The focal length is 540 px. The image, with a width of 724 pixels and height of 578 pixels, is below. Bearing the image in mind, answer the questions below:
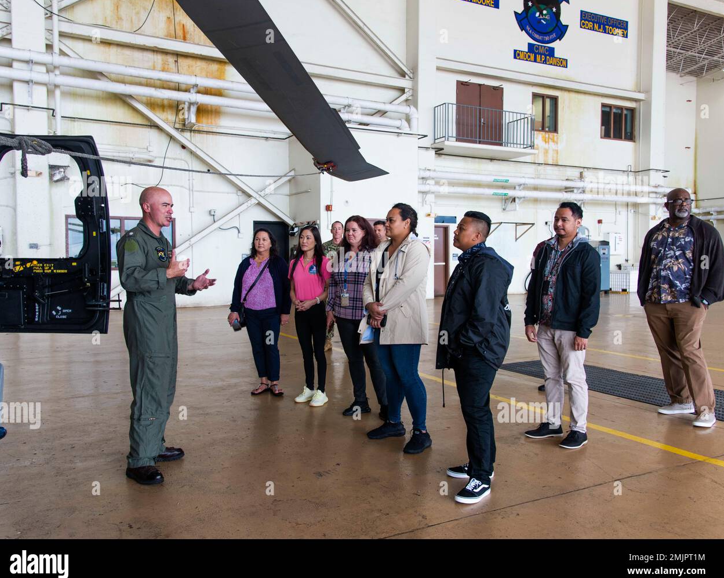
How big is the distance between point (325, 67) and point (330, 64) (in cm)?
34

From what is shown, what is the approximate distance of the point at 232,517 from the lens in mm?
2772

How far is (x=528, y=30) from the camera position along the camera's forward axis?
1726cm

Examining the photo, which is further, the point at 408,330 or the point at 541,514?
the point at 408,330

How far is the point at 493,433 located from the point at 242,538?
1.47 m

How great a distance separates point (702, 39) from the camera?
21.5 m

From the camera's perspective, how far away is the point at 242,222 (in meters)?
14.1

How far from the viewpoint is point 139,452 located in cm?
328

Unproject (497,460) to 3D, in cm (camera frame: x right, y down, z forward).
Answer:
(90, 114, 358)

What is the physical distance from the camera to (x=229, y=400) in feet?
16.5

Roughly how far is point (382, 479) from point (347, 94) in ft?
44.6

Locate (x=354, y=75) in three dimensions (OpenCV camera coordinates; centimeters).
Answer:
(-21, -593, 1489)

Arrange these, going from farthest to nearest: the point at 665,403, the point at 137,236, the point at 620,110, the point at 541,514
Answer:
the point at 620,110 → the point at 665,403 → the point at 137,236 → the point at 541,514

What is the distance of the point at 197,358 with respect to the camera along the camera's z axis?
703 cm

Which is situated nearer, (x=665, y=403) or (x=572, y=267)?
(x=572, y=267)

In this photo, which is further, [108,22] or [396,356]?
[108,22]

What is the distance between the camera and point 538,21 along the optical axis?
1741cm

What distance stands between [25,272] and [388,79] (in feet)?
45.7

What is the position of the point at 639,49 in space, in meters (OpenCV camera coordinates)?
(9.93, -8.56, 19.30)

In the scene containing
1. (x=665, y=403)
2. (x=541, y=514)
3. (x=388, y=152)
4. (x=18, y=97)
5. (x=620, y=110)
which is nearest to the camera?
(x=541, y=514)

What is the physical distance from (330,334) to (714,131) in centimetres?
2405

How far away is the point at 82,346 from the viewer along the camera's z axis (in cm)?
807

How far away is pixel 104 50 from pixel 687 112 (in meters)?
23.8
